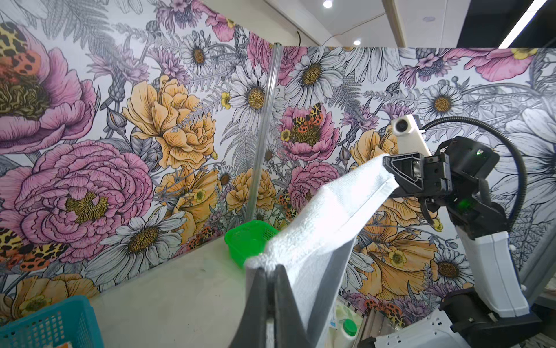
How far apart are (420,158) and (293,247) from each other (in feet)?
1.092

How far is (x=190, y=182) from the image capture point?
2.727ft

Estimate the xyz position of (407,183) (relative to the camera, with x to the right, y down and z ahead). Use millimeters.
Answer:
(226, 25, 323)

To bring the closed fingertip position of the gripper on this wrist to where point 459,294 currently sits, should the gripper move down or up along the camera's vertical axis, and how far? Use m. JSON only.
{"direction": "down", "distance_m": 0.228}

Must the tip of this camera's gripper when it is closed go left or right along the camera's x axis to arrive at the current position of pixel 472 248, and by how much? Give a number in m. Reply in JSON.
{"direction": "right", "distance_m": 0.396}

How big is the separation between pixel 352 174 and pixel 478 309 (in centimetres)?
47.2

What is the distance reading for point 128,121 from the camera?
23.74 inches

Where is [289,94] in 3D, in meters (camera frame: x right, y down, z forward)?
(0.088, -0.336, 0.959)

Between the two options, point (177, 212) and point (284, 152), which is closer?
point (177, 212)

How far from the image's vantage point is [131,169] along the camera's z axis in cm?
64.8

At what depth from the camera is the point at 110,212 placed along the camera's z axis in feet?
2.087

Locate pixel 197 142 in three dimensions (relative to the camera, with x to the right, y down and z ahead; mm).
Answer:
(-302, -96, 806)

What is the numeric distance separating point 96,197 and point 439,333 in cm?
95.9

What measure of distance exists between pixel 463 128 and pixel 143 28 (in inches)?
39.06

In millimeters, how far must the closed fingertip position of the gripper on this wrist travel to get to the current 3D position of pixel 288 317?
31

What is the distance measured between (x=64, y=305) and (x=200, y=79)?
741 millimetres

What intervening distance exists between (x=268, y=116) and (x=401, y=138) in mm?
741

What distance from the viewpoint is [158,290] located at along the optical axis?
2.324 feet

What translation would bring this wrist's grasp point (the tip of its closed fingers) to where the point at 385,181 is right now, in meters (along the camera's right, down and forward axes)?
(0.171, -0.032, 0.195)

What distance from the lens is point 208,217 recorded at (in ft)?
3.198

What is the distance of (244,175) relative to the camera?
108.4cm

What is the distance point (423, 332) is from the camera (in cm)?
45.7

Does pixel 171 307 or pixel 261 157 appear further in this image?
pixel 261 157

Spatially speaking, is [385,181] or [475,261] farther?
[475,261]

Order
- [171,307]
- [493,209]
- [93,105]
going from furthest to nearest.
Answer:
[171,307]
[93,105]
[493,209]

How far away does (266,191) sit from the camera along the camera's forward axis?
111.9 cm

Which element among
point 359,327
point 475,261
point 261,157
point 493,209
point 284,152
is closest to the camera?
point 493,209
